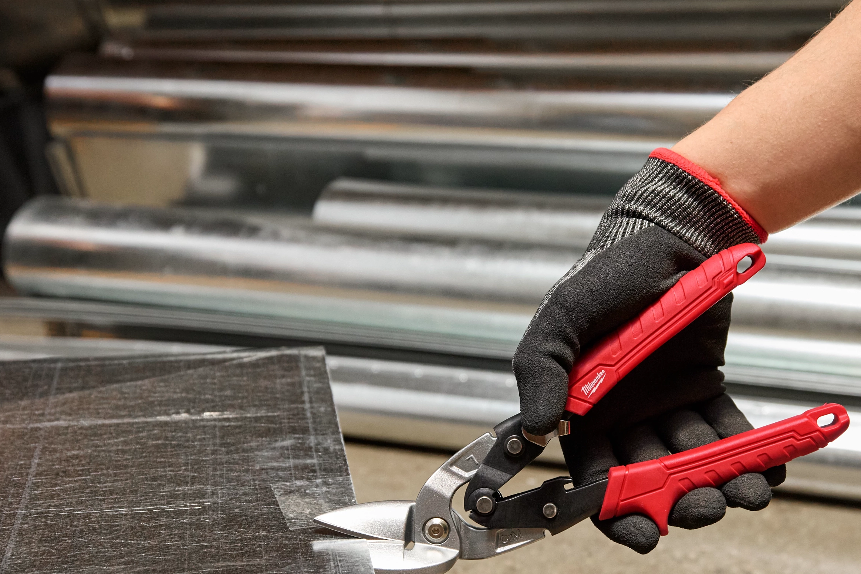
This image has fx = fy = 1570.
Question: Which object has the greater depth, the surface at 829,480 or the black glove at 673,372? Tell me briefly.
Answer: It's the surface at 829,480.

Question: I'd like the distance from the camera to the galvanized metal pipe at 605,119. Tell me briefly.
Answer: Roughly 164 centimeters from the viewpoint.

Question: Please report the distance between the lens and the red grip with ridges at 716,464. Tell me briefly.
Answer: Somewhere near 81 centimeters.

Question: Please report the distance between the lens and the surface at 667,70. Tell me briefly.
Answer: The surface at 667,70 sits about 169 centimeters away.

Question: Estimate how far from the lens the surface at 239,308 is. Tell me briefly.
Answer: It's roughly 165 centimeters from the lens.

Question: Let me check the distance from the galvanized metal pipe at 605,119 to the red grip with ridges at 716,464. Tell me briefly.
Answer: Estimated: 89 centimeters.

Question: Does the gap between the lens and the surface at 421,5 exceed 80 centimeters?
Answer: yes

